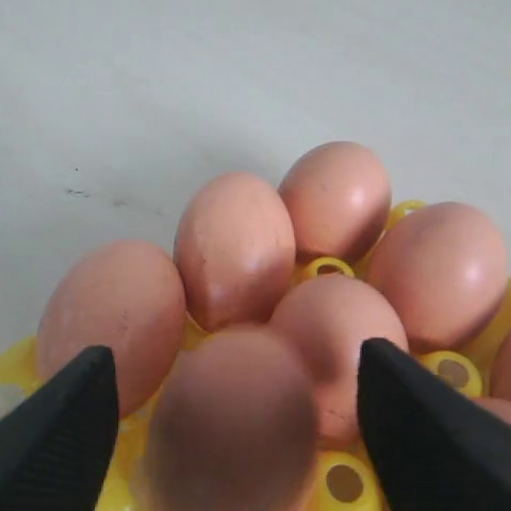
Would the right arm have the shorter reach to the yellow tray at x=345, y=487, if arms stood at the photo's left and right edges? Yes
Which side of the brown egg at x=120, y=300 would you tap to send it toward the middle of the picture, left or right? Left
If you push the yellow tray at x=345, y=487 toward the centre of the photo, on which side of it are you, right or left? Right
